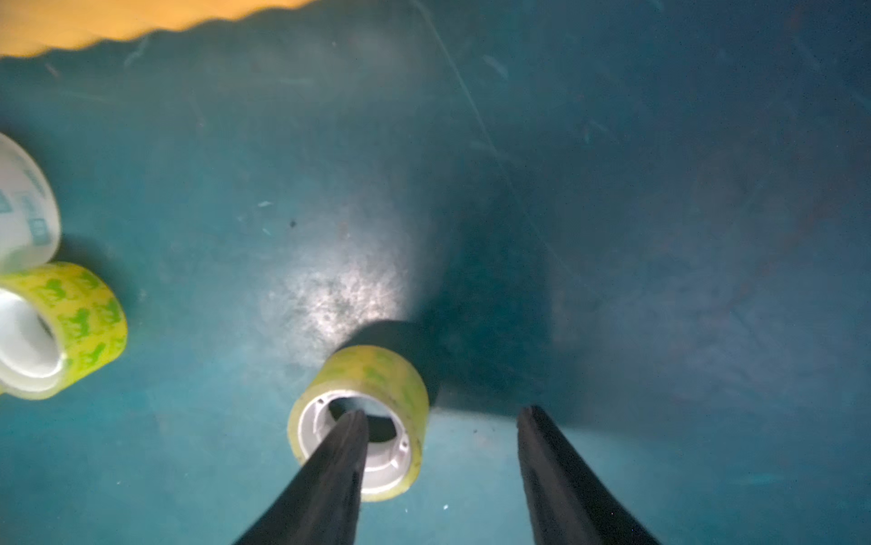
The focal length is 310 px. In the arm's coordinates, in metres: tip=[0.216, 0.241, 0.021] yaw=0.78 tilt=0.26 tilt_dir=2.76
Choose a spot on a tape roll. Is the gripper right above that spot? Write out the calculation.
Tape roll: at (367, 379)
Where the gripper would land: (436, 425)
Error right in the image ≈ -0.020 m
Error up in the image ≈ 0.021 m
Image right, in the arm's axes = (cos(yaw), sin(yaw)) = (cos(0.78), sin(0.78)) = (0.711, 0.703)
Image up, in the arm's axes = (-sin(yaw), cos(yaw)) = (-0.703, 0.711)
Move = error right × image right + error up × image up = -0.020 × (0.711, 0.703) + 0.021 × (-0.703, 0.711) = (-0.029, 0.001) m
New position = tip + move = (0.216, 0.241) + (-0.029, 0.001) = (0.187, 0.242) m
Length of the move = √((-0.029)² + 0.001²) = 0.029 m
Lined up (within 0.02 m)? 0.029 ≥ 0.02, so no
